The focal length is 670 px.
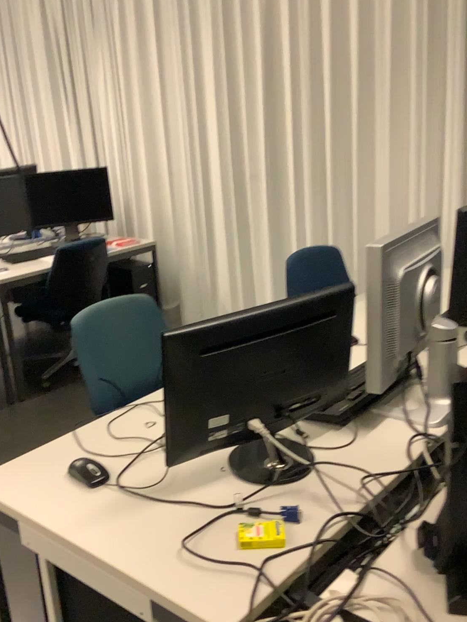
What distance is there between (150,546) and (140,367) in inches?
41.8

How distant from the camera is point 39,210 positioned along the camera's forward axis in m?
4.42

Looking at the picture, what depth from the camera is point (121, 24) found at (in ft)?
14.8

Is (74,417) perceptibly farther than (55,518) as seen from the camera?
Yes

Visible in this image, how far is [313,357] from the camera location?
151 centimetres

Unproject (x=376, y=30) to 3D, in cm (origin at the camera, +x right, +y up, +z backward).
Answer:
(71, 139, -333)

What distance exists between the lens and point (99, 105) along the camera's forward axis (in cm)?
482

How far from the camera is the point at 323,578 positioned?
123 centimetres

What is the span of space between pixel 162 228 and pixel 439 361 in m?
3.22

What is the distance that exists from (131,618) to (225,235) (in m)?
3.23

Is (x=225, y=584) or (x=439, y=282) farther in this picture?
(x=439, y=282)

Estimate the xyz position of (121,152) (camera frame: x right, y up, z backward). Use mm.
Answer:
(-800, 1130, -4772)

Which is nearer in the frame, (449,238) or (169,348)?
(169,348)

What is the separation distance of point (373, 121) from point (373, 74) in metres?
0.23

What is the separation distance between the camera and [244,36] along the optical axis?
3.86 m

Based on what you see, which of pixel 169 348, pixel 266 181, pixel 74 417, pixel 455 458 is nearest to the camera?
pixel 455 458

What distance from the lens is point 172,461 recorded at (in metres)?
1.41

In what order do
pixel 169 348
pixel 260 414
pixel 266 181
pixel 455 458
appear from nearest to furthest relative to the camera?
1. pixel 455 458
2. pixel 169 348
3. pixel 260 414
4. pixel 266 181

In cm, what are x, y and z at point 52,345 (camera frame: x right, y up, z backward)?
(-119, -23, -439)

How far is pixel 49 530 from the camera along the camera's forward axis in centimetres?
132

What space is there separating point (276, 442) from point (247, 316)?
33cm

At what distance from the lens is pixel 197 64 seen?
13.6ft

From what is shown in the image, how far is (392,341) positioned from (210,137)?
2869 mm
